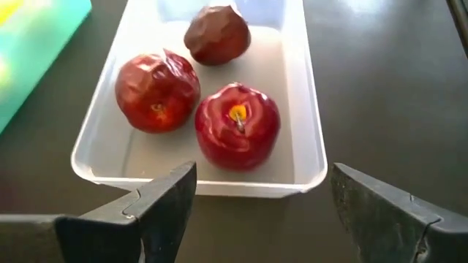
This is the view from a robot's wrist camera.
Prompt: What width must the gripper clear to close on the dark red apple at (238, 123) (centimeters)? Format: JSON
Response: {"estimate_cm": 6.7}

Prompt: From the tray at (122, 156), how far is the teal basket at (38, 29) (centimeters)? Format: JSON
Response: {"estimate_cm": 18.1}

